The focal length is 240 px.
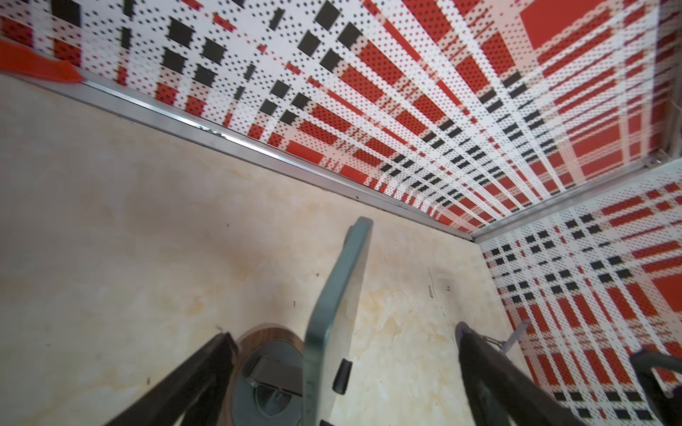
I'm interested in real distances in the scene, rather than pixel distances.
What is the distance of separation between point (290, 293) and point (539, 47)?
42.1 cm

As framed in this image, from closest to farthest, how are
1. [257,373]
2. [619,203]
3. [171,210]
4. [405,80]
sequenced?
1. [257,373]
2. [171,210]
3. [405,80]
4. [619,203]

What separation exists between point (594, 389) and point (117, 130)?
1.00 m

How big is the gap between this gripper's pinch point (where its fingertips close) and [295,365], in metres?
0.17

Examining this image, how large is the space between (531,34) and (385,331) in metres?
0.40

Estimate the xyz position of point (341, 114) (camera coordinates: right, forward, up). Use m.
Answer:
(-0.004, 0.361, 0.136)

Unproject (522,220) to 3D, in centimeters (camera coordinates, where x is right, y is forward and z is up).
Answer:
(53.7, 72.0, -2.8)

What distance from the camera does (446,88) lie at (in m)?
0.34

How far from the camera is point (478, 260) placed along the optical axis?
0.70 metres

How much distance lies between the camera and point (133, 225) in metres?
0.20

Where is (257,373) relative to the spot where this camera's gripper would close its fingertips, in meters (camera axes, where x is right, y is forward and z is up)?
(-0.071, 0.100, -0.075)

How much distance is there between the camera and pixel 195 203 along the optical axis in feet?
0.80

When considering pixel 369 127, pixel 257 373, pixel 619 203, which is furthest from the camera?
pixel 619 203

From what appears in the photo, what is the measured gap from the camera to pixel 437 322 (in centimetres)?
43.6

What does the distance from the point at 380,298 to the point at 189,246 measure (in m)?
0.26

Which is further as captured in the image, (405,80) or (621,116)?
(621,116)

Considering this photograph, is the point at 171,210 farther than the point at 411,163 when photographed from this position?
No

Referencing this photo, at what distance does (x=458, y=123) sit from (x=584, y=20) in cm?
17.0

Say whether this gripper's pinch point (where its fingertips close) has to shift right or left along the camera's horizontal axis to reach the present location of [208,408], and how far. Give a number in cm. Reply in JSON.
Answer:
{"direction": "left", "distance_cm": 4.7}

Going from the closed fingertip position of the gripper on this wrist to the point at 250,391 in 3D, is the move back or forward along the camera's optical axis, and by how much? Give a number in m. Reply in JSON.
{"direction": "forward", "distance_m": 0.102}

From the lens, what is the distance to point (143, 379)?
0.553 ft

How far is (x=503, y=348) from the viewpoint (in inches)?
15.91

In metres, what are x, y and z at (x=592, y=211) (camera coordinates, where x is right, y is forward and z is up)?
(0.658, 0.632, -0.003)

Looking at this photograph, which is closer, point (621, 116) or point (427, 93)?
point (427, 93)

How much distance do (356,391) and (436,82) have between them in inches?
15.04

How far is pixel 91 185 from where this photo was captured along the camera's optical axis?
19.5 cm

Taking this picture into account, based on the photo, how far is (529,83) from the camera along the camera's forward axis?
0.35 meters
